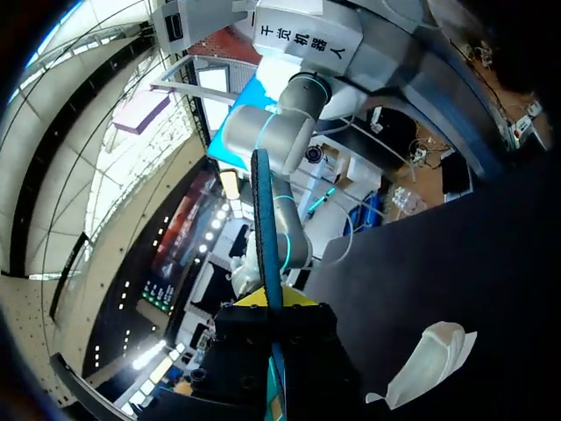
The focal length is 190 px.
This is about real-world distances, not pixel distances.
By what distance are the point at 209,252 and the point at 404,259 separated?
232.49 inches

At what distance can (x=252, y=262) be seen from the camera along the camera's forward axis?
17.80 inches

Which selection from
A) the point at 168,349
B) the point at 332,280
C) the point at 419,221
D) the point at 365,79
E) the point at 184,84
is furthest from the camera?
the point at 168,349

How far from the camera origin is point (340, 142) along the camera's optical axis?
1734mm

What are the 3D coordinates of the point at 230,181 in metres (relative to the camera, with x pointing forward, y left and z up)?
(5.438, 1.445, 0.999)

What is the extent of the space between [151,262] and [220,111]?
17.446ft

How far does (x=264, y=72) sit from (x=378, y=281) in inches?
28.76

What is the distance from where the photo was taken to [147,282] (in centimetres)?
487.9

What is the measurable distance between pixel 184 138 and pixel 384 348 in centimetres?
637.5

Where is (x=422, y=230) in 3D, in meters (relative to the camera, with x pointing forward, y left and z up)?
(0.386, -0.387, -0.041)

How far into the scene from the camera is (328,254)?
98.5 centimetres

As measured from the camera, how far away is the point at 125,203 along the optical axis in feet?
13.90

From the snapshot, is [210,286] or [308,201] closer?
[308,201]

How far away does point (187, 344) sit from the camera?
454.0cm

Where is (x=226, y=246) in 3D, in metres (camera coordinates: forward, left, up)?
(5.762, 1.678, -1.028)

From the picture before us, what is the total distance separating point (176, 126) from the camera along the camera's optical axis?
4344 mm

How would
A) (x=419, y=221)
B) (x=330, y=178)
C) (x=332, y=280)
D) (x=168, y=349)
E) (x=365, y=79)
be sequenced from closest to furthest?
(x=365, y=79)
(x=419, y=221)
(x=332, y=280)
(x=330, y=178)
(x=168, y=349)

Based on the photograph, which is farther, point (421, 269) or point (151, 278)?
point (151, 278)

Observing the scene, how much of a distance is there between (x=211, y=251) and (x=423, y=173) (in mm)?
5793

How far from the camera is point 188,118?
4.41 m

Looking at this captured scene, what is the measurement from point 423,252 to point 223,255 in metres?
5.86

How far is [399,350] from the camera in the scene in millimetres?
263

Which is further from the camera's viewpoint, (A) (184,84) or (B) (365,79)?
(A) (184,84)
